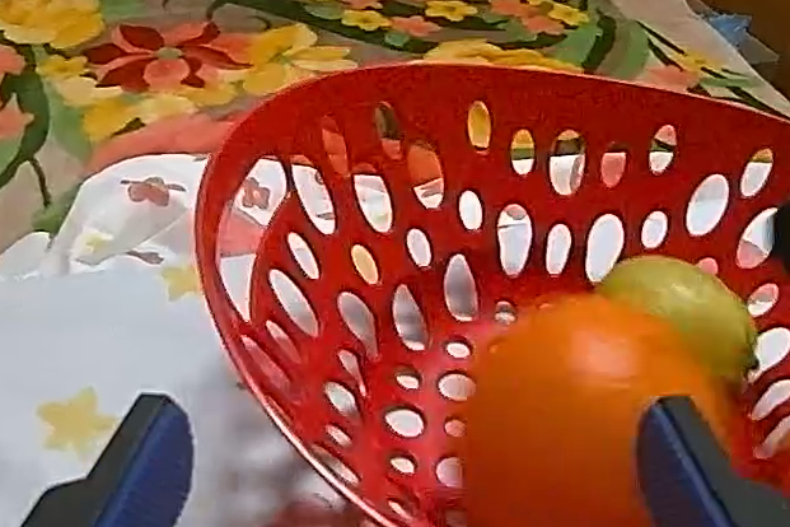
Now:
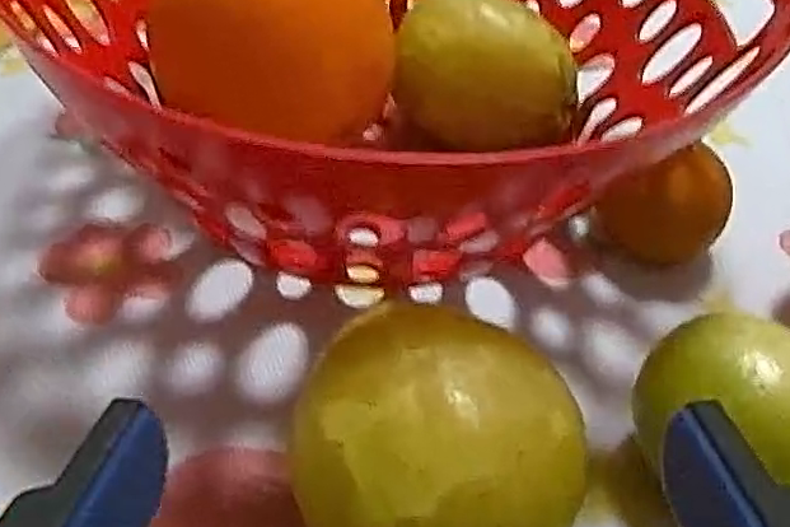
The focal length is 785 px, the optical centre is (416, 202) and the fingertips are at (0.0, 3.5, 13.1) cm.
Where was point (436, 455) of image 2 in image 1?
out of view
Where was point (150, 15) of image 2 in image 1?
[350, 291]
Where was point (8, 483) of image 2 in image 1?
out of view
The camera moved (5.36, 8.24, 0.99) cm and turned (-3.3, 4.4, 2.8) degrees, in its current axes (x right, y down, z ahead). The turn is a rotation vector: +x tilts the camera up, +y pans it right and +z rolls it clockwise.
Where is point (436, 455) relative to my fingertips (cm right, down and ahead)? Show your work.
Same point in image 1: out of view, so can't triangulate
Depth by eye ≈ 13.3 cm
Right of the camera ≈ 0.3 cm
Down from the camera ≈ 4.5 cm
Offset = (right, down, depth) - fingertips = (0.3, 4.5, 13.3) - (0.0, 3.5, 13.1) = (0.3, 1.0, 0.2) cm
Would the fingertips close on that exact spot? maybe
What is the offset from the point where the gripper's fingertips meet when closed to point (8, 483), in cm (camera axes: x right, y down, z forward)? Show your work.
Same point in image 1: out of view, so can't triangulate
Depth by eye ≈ 16.8 cm
Right of the camera ≈ -10.2 cm
Down from the camera ≈ 7.0 cm
Offset = (right, down, depth) - fingertips = (-10.2, 7.0, 16.8) - (0.0, 3.5, 13.1) = (-10.2, 3.5, 3.7) cm
Would the fingertips close on that exact spot? no
